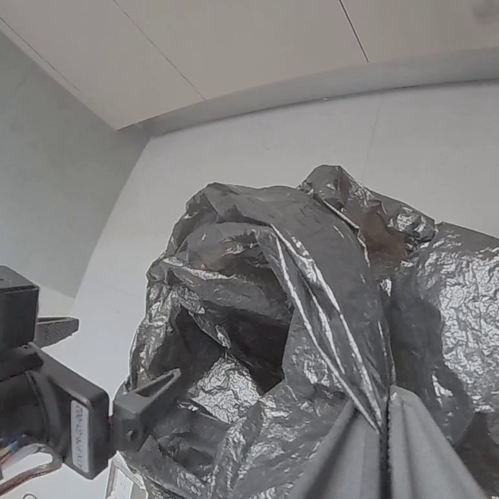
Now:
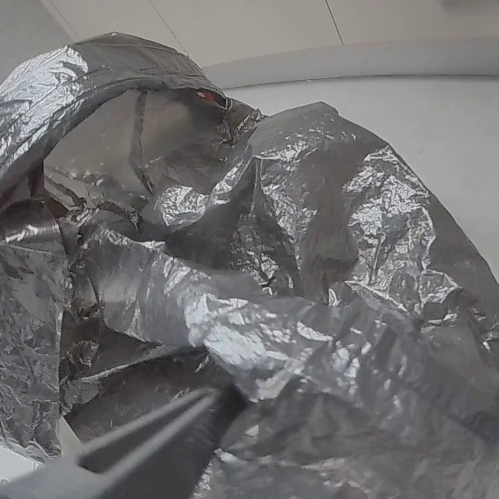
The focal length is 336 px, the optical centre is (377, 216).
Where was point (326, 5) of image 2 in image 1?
[350, 25]
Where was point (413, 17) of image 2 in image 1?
[445, 31]
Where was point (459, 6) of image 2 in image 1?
[493, 17]
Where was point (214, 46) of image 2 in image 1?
[225, 77]
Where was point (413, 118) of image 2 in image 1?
[450, 132]
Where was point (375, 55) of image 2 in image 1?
[399, 68]
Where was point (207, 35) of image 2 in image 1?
[216, 66]
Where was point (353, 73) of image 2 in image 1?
[375, 87]
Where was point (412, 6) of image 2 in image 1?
[444, 21]
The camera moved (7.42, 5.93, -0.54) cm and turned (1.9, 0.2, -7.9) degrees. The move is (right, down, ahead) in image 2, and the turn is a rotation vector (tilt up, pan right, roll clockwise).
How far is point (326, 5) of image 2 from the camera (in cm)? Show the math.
Match in image 1: (350, 25)
Lens distortion: too large to triangulate
Depth ≈ 45.9 cm
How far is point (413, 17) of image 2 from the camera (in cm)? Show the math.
Match in image 1: (445, 31)
Lens distortion: too large to triangulate
Depth ≈ 43.9 cm
